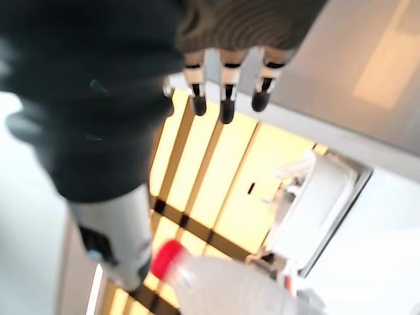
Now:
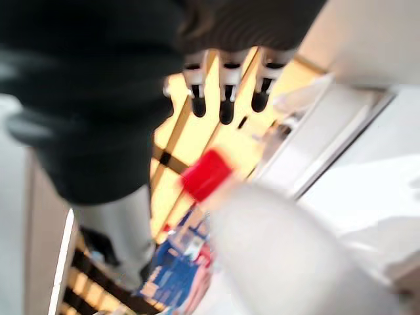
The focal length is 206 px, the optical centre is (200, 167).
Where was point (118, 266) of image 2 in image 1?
on the gripper
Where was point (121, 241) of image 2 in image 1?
on the gripper
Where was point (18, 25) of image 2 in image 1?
on the gripper
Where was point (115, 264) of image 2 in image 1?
on the gripper
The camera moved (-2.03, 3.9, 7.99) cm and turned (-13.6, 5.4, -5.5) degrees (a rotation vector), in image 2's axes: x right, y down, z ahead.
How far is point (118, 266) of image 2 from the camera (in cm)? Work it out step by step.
Same point in image 1: it moves with the camera, so can't triangulate
Depth by eye ≈ 10.7 cm
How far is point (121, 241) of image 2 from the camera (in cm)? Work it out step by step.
Same point in image 1: it moves with the camera, so can't triangulate
Depth by eye ≈ 9.7 cm
